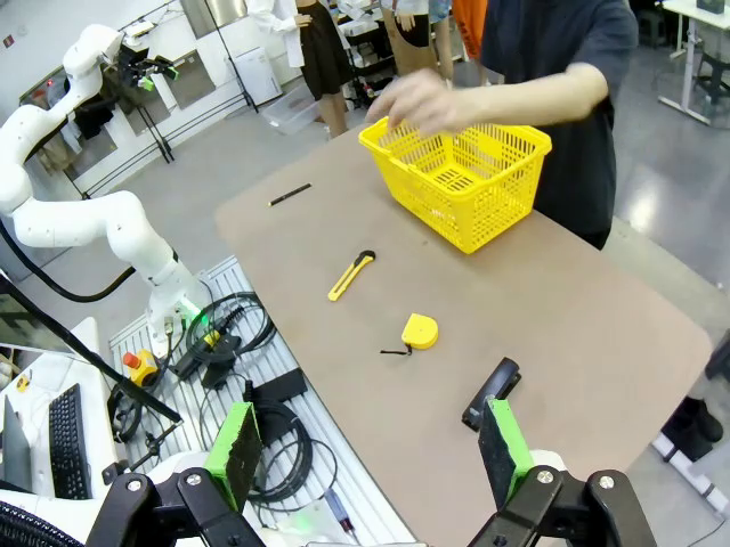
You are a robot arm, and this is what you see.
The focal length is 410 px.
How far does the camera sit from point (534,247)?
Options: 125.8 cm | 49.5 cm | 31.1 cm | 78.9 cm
78.9 cm
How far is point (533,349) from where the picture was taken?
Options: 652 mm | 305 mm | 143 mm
652 mm
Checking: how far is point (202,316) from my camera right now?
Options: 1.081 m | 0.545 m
1.081 m
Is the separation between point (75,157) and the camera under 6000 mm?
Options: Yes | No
Yes
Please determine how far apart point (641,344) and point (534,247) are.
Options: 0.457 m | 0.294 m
0.294 m
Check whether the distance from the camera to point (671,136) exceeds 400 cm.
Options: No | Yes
No
